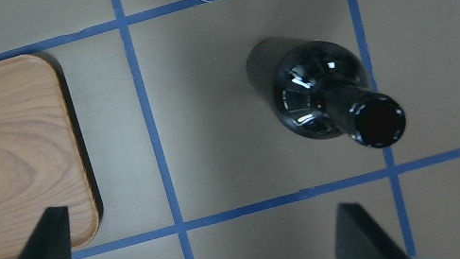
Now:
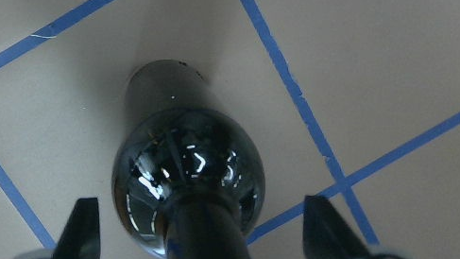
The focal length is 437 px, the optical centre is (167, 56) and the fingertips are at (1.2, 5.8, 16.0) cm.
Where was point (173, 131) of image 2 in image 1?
[316, 53]
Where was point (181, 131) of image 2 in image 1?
[322, 53]
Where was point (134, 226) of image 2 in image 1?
[286, 107]
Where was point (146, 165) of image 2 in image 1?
[299, 71]
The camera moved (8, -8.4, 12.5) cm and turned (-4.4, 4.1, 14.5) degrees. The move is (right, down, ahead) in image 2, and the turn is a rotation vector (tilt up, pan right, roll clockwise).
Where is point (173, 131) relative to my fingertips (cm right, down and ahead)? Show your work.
In image 1: (316, 53)
Lens distortion: small
Corrected for the turn = (316, 53) rotated by (4.4, -4.1, -14.5) degrees = (273, -13)
Disparity in y = -13 - 131 = -144 px
Pixels from centre = -13 - 56 = -69 px
Depth = (focal length * move down - pixels from centre * move ahead) / disparity = (437 * (-8.4) - (-69) * 12.5) / (-144) = (-3670.8 - (-862.5)) / (-144) = -2808.3 / (-144) = 19.5 cm
Right of the camera = (x - centre x) * depth / focal length = (173 - 167) * 19.5 / 437 = 0.3 cm
Down from the camera = (y - centre y) * depth / focal length = (131 - 56) * 19.5 / 437 = 3.3 cm
Offset = (right, down, depth) - fingertips = (0.3, 3.3, 19.5) - (1.2, 5.8, 16.0) = (-0.9, -2.5, 3.5) cm
Between the fingers? no
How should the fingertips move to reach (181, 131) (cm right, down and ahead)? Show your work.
In image 1: (322, 53)
Lens distortion: small
Corrected for the turn = (322, 53) rotated by (4.4, -4.1, -14.5) degrees = (279, -14)
Disparity in y = -14 - 131 = -145 px
Pixels from centre = -14 - 56 = -70 px
Depth = (focal length * move down - pixels from centre * move ahead) / disparity = (437 * (-8.4) - (-70) * 12.5) / (-145) = (-3670.8 - (-875)) / (-145) = -2795.8 / (-145) = 19.3 cm
Right of the camera = (x - centre x) * depth / focal length = (181 - 167) * 19.3 / 437 = 0.6 cm
Down from the camera = (y - centre y) * depth / focal length = (131 - 56) * 19.3 / 437 = 3.3 cm
Offset = (right, down, depth) - fingertips = (0.6, 3.3, 19.3) - (1.2, 5.8, 16.0) = (-0.6, -2.5, 3.3) cm
Between the fingers? no
